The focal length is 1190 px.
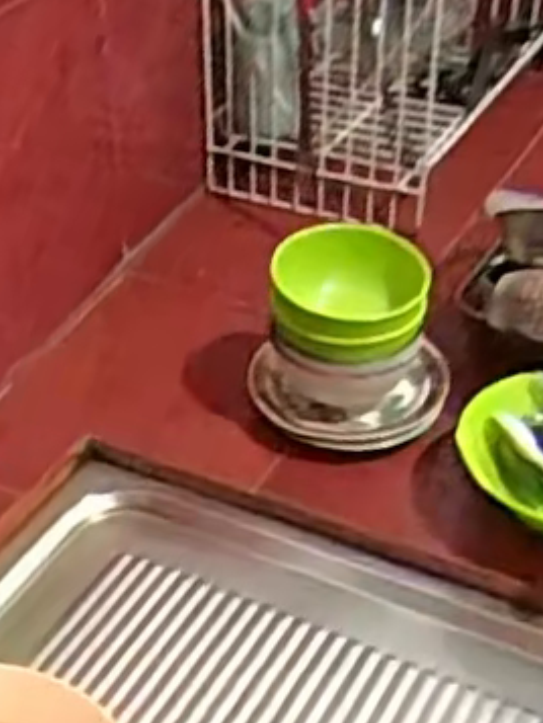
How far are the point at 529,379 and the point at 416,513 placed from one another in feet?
0.404

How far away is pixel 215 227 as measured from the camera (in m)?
1.099

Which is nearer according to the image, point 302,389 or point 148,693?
point 148,693

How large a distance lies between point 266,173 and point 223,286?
14.0 cm

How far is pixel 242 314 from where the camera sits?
107.7 cm

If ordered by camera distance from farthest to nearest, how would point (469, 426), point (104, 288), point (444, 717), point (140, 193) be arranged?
point (140, 193) > point (104, 288) > point (469, 426) > point (444, 717)

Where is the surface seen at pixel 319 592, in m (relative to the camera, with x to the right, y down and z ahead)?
(0.032, 0.155, 0.803)

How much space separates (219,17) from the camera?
3.677 feet

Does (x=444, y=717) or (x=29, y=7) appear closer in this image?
(x=444, y=717)

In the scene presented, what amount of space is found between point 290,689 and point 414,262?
31.8 centimetres

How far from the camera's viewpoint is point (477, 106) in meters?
1.206

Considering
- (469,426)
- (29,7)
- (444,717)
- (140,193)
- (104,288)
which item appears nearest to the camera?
(444,717)

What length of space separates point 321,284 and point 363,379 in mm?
76

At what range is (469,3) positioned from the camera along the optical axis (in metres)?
1.317

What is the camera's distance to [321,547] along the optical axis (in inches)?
32.61

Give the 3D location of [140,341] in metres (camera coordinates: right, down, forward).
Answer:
(-0.115, -0.018, 1.046)

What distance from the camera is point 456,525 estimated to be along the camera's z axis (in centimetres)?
82.0

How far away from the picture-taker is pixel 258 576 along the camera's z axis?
0.818 meters

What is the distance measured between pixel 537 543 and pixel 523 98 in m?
0.611

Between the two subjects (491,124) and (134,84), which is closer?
(134,84)

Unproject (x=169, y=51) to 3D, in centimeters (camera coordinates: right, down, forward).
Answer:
(-9.4, -28.3, 108.8)

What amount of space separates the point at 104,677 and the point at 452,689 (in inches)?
8.91

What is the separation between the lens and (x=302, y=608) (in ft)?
2.616
